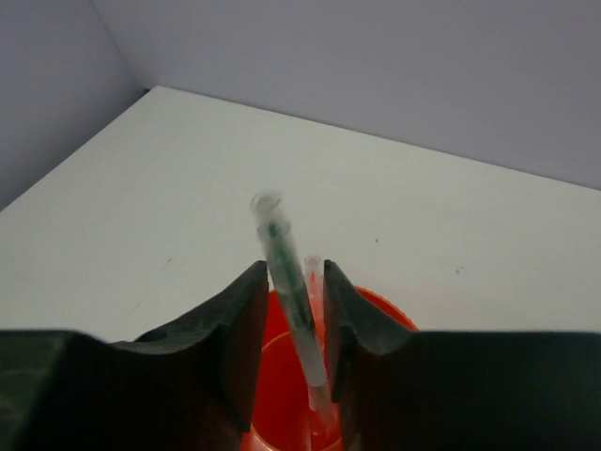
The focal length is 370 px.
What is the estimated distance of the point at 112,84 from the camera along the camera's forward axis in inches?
25.21

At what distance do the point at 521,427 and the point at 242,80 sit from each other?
1.800 ft

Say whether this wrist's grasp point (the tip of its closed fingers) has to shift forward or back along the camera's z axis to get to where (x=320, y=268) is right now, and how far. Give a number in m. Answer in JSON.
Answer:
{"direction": "forward", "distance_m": 0.214}

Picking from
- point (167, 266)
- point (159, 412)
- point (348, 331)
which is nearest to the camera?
point (159, 412)

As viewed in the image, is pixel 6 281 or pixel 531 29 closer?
pixel 531 29

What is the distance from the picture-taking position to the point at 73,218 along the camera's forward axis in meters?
0.47

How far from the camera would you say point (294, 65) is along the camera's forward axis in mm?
449

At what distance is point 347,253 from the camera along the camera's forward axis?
0.37m

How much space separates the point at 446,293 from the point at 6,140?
0.63 meters

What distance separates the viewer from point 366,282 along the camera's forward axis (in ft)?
1.14

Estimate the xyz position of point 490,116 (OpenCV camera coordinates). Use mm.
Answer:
(182, -107, 366)

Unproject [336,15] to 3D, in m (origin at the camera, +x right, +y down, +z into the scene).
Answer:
(0.028, -0.210, 0.370)

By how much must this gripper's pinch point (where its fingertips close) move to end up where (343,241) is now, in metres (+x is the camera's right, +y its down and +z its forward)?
(0.041, 0.000, 0.232)

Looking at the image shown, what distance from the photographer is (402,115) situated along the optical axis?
16.62 inches

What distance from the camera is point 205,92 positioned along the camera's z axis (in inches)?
23.27

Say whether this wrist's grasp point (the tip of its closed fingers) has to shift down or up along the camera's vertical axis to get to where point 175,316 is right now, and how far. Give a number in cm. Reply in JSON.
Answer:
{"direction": "down", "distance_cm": 7.2}

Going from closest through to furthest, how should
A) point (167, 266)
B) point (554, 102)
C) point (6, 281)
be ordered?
point (554, 102) → point (167, 266) → point (6, 281)

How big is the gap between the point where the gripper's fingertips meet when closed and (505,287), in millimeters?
252

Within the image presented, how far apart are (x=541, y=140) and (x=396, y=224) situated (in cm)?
16.2

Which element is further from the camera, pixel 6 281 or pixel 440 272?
pixel 6 281

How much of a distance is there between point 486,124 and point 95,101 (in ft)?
2.01

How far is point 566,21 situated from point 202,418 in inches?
13.98

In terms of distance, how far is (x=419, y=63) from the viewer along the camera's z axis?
364 millimetres

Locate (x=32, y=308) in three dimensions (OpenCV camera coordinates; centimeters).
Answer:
(-29.9, 9.3, 39.4)

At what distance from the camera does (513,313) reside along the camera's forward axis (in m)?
0.31

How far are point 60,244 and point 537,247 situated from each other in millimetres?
529

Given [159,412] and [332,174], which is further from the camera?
[332,174]
